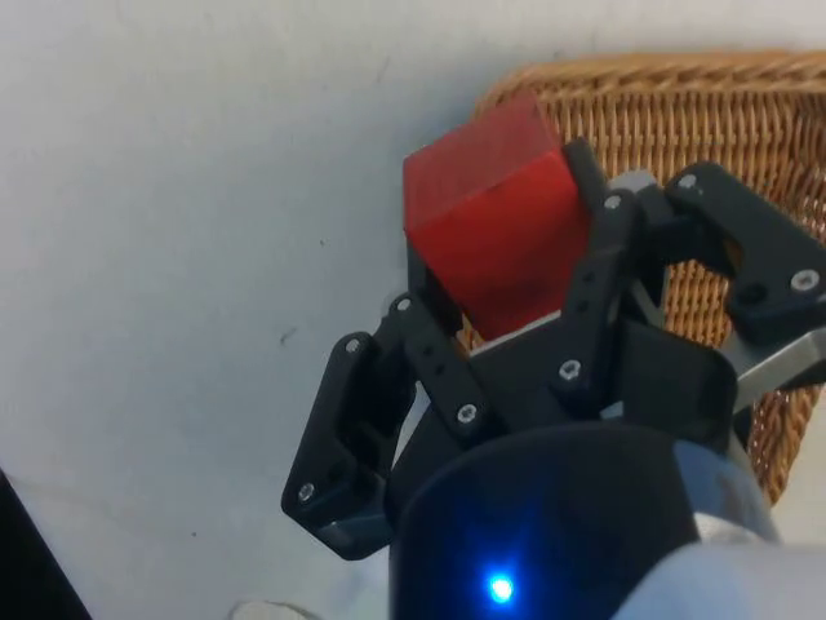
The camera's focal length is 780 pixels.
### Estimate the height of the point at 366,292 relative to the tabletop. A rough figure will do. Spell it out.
Zero centimetres.

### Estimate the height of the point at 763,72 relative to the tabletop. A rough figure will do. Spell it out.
Six centimetres.

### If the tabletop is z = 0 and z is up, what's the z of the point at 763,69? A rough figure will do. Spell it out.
Six centimetres.

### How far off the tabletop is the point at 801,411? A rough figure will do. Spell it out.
Five centimetres.

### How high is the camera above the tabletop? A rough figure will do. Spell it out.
Thirty-six centimetres.

